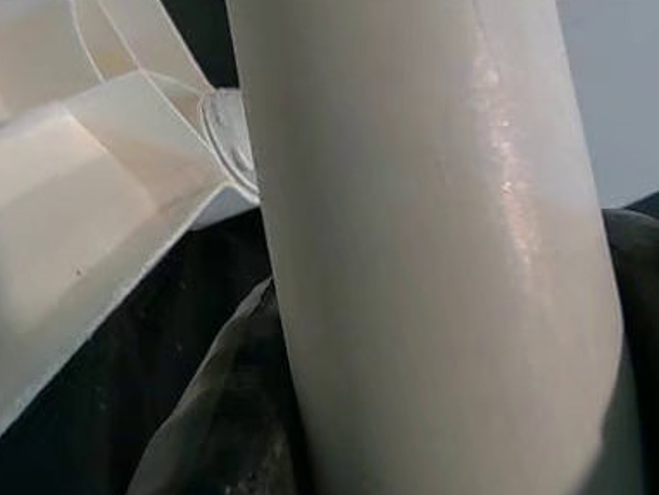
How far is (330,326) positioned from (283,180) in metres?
0.014

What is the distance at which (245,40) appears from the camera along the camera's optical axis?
6.8 cm

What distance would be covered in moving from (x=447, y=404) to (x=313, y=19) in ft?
0.118

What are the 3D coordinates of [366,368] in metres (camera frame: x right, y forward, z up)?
(0.003, 0.063, -0.011)

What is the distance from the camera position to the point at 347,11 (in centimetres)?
6.1

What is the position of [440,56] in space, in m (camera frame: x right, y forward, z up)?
(0.010, 0.060, 0.017)

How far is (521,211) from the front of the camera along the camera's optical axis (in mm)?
61

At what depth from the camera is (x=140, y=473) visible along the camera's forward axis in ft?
0.211

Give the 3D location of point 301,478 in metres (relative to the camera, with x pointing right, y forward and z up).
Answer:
(-0.002, 0.067, -0.021)

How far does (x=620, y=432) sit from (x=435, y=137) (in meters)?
0.032

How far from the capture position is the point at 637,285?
0.066m

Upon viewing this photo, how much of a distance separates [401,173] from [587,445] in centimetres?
2.9

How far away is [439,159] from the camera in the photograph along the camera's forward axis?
0.060 m

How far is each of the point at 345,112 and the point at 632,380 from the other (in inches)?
1.45

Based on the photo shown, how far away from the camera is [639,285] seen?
66 millimetres

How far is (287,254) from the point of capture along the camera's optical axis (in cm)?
6.8

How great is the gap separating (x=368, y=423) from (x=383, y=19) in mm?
36

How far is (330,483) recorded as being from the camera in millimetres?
67
